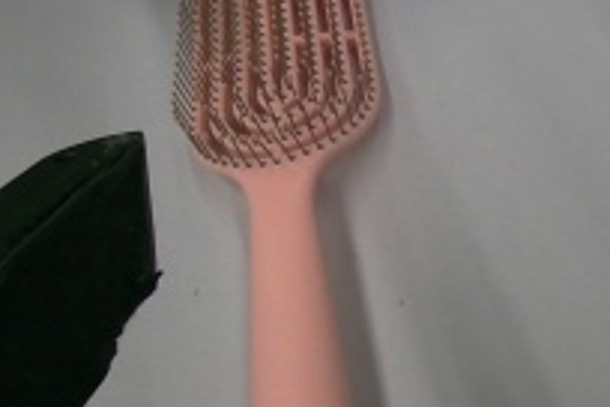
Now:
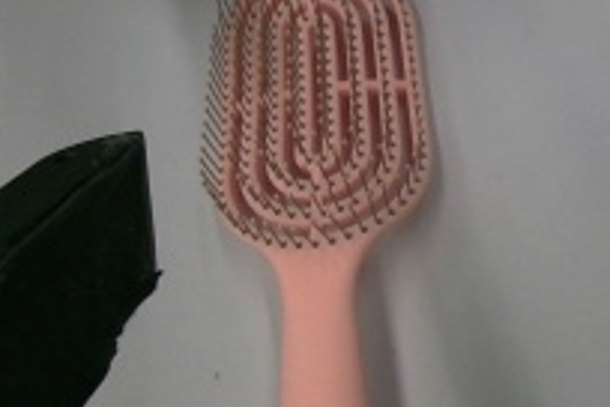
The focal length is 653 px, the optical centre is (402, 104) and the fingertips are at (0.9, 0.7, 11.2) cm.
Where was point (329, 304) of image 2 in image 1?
[292, 213]
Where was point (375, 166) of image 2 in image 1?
[329, 99]
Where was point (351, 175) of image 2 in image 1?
[308, 107]
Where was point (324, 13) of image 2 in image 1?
out of view
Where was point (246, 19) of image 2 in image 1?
out of view
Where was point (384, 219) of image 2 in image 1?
[338, 138]
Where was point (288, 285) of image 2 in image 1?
[254, 201]
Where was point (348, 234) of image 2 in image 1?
[306, 152]
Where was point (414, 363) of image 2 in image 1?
[373, 262]
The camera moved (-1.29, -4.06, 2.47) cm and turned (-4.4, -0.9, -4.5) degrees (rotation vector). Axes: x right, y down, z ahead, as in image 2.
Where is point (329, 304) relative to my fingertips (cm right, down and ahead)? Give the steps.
In image 1: (292, 213)
Lens distortion: small
With the camera's turn undone = (292, 213) rotated by (4.4, 0.9, 4.5) degrees = (297, 153)
Parallax in y = 153 − 304 = -151 px
Pixels from centre = 153 − 104 = 49 px
Depth = (focal length × move down − pixels from centre × move ahead) / parallax = (653 × (-4.06) − 49 × 2.47) / (-151) = (-2651.18 − 121.03) / (-151) = -2772.21 / (-151) = 18.4 cm
Right of the camera = (x − centre x) × depth / focal length = (329 − 402) × 18.4 / 653 = -2.1 cm
Down from the camera = (y − centre y) × depth / focal length = (304 − 104) × 18.4 / 653 = 5.6 cm
From the fingertips = (right, down, depth) − fingertips = (-2.1, 5.6, 18.4) − (0.9, 0.7, 11.2) = (-3.0, 4.9, 7.2) cm
Between the fingers? no
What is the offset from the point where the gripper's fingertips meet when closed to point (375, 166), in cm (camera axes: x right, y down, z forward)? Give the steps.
In image 1: (329, 99)
Lens distortion: small
With the camera's turn undone = (329, 99) rotated by (4.4, 0.9, 4.5) degrees = (342, 43)
Parallax in y = 43 − 166 = -123 px
Pixels from centre = 43 − 104 = -61 px
Depth = (focal length × move down − pixels from centre × move ahead) / parallax = (653 × (-4.06) − (-61) × 2.47) / (-123) = (-2651.18 − (-150.67)) / (-123) = -2500.51 / (-123) = 20.3 cm
Right of the camera = (x − centre x) × depth / focal length = (375 − 402) × 20.3 / 653 = -0.8 cm
Down from the camera = (y − centre y) × depth / focal length = (166 − 104) × 20.3 / 653 = 1.9 cm
From the fingertips = (right, down, depth) − fingertips = (-0.8, 1.9, 20.3) − (0.9, 0.7, 11.2) = (-1.7, 1.2, 9.1) cm
Between the fingers? no
